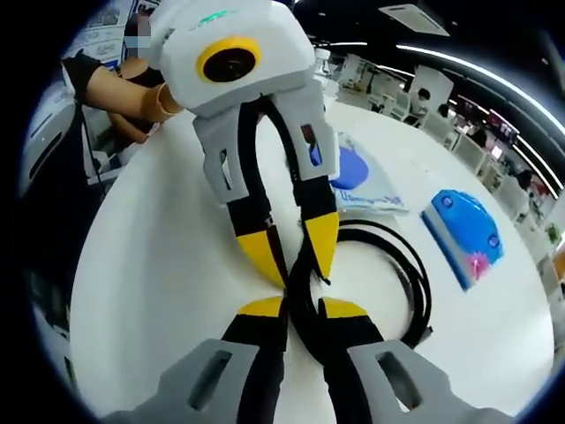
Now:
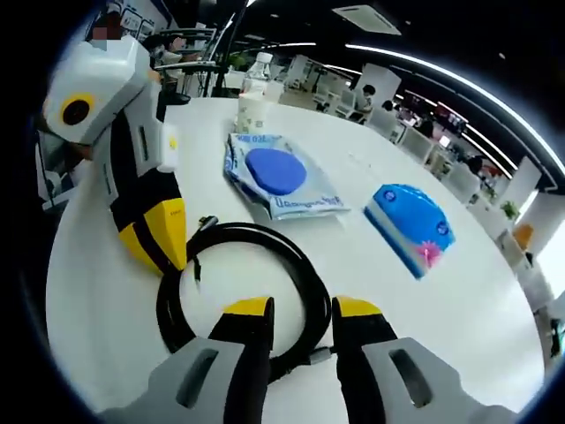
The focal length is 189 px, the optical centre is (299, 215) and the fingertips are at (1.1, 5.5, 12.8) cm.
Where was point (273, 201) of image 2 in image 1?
[338, 194]
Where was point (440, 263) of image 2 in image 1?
[487, 277]
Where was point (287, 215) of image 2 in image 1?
[351, 209]
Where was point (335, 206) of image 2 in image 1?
[396, 205]
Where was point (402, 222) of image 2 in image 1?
[456, 229]
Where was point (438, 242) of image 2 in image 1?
[488, 254]
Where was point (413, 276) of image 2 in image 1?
[461, 286]
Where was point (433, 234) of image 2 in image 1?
[485, 246]
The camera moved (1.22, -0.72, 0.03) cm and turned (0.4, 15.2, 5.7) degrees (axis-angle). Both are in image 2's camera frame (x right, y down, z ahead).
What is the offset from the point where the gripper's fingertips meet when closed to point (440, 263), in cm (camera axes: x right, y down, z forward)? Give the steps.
Same point in image 1: (487, 277)
Lens distortion: too large to triangulate
Estimated depth ≈ 24.8 cm
Right of the camera ≈ 24.0 cm
Down from the camera ≈ 8.2 cm
Offset = (right, down, depth) - fingertips = (24.0, 8.2, 24.8) - (1.1, 5.5, 12.8) = (22.9, 2.7, 12.0) cm
Between the fingers? no
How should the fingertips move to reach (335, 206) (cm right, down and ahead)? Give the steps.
Same point in image 1: (396, 205)
Lens distortion: small
Without the rotation = (396, 205) rotated by (-0.4, -15.2, -5.7) degrees = (338, 201)
Shift in y = 201 - 206 = -5 px, too small to triangulate
Estimated depth ≈ 21.6 cm
Right of the camera = (x - centre x) × depth / focal length = (335 - 299) × 21.6 / 189 = 4.1 cm
Down from the camera = (y - centre y) × depth / focal length = (206 - 215) × 21.6 / 189 = -1.0 cm
Offset = (right, down, depth) - fingertips = (4.1, -1.0, 21.6) - (1.1, 5.5, 12.8) = (3.0, -6.5, 8.8) cm
Between the fingers? no
